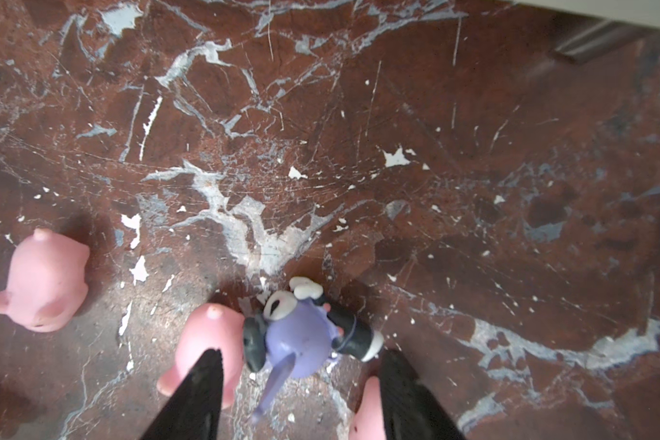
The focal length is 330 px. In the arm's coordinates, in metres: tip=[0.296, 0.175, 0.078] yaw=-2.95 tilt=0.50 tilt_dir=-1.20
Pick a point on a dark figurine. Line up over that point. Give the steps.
Dark figurine: pixel (297, 338)
Spot straight below the gripper: (302, 312)
Gap right in the picture ~ -0.002 m
Gap up in the picture ~ -0.009 m
Picture right, in the arm's axes = (cos(yaw), sin(yaw)) = (cos(-2.95), sin(-2.95)) = (-0.982, -0.190)
Picture up, in the arm's axes = (-sin(yaw), cos(yaw)) = (0.190, -0.982)
Move = gap right * picture right + gap up * picture up = -0.002 * (-0.982, -0.190) + (-0.009) * (0.190, -0.982) = (0.000, 0.009) m
Goal = tip + move = (0.296, 0.175) + (0.000, 0.009) = (0.296, 0.184) m
Distance to move = sqrt(0.000**2 + 0.009**2) = 0.009 m
Lined up to begin with (within 0.02 m)? 0.009 < 0.02, so yes
